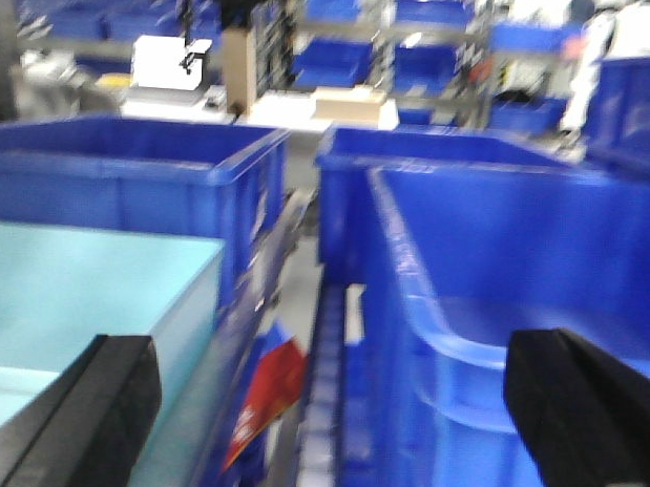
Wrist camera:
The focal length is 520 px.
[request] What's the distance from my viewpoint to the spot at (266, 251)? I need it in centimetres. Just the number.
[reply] 74.5
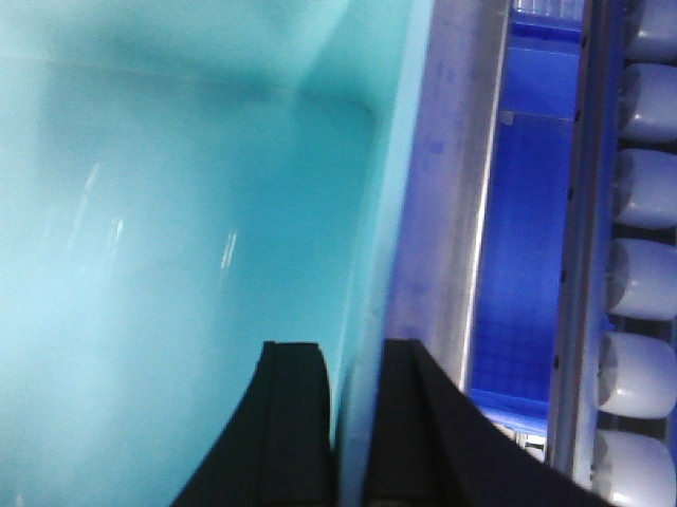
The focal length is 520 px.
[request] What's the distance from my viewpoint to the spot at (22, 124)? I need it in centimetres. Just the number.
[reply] 21.4
